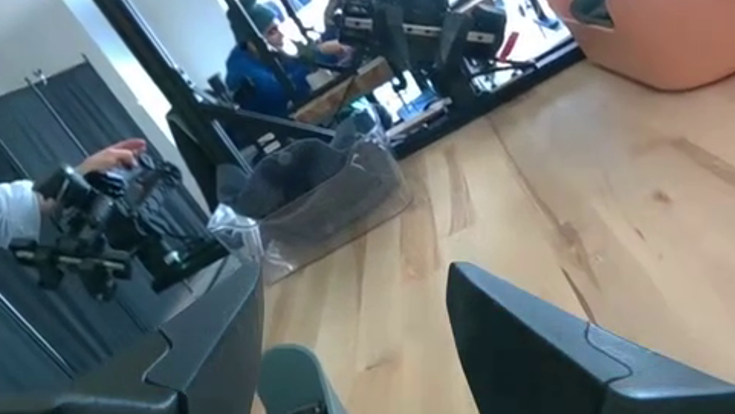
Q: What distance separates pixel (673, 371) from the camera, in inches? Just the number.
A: 2.6
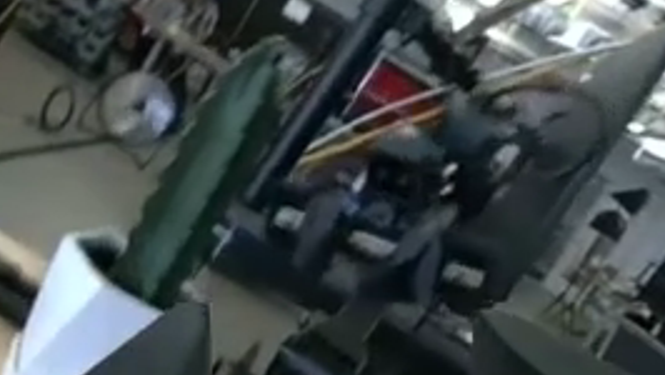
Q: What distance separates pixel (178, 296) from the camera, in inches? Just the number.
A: 27.8
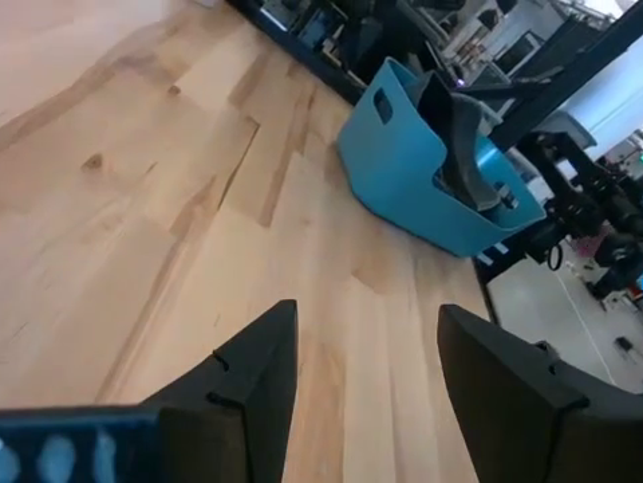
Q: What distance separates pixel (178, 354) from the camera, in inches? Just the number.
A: 8.8
